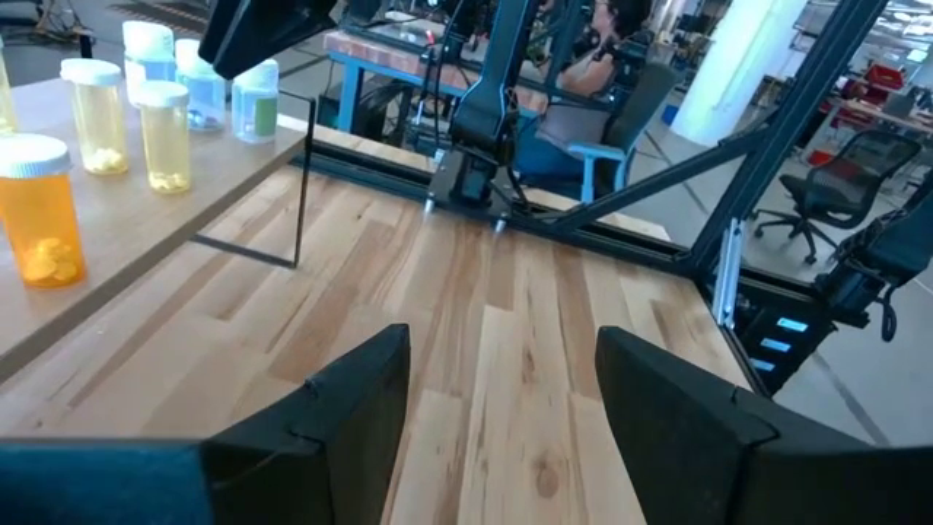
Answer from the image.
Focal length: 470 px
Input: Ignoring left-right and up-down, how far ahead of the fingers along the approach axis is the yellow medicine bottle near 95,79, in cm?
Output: 18.6 cm
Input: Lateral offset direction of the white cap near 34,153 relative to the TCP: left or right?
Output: left
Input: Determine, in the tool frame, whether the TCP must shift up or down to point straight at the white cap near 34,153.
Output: up
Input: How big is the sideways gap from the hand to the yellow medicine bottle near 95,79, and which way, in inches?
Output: left by 8.7 in
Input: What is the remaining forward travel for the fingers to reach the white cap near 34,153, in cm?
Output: 8.9 cm
